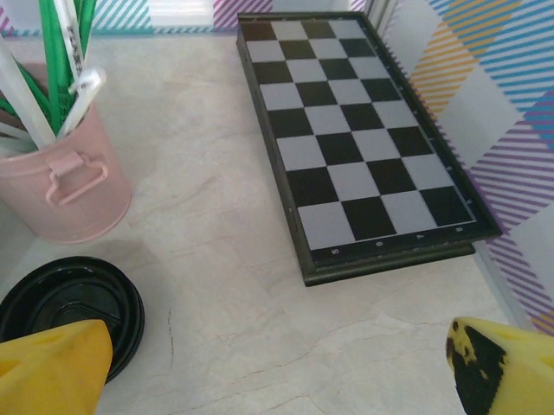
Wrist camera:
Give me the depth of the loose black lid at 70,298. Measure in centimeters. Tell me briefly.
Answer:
About 24.5 cm from the camera.
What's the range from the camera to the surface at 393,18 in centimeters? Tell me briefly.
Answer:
51.9 cm or so.
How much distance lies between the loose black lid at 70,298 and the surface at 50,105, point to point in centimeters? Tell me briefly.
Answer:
About 13.7 cm.
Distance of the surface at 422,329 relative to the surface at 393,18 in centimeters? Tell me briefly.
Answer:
The distance is about 46.2 cm.
